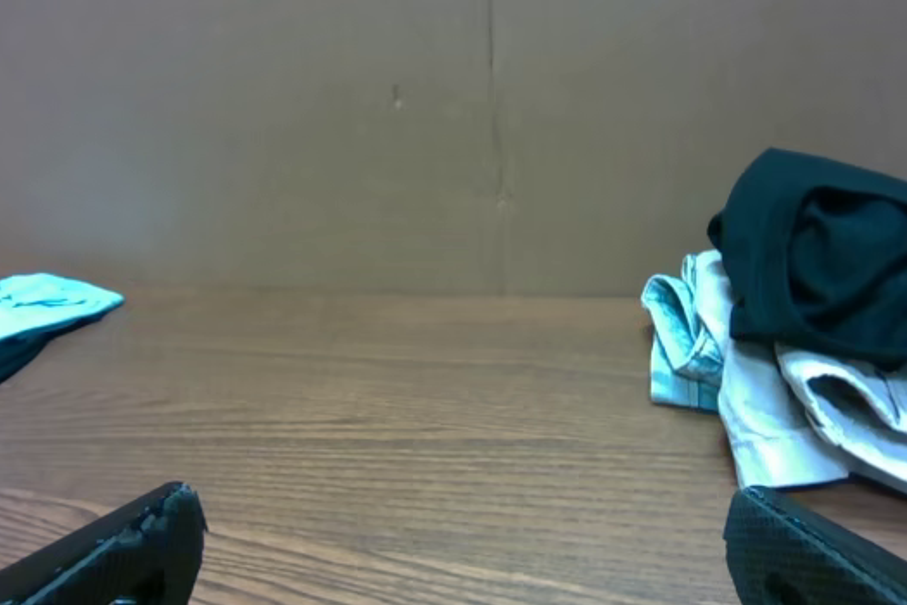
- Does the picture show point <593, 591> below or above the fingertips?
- In the picture, point <593, 591> is below the fingertips.
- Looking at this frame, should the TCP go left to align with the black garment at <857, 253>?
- No
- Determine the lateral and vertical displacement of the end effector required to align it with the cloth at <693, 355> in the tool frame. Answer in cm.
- The sideways and vertical offset from the gripper's axis to the cloth at <693, 355> is 16.3 cm to the right and 12.5 cm down.
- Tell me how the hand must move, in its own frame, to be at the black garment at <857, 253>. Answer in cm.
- It's 23.2 cm to the right, 3.6 cm down and 24.3 cm forward in the gripper's frame.
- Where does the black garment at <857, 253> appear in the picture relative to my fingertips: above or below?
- The black garment at <857, 253> appears above the fingertips in the picture.
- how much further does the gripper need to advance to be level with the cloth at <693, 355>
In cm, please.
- Something like 27.9 cm.
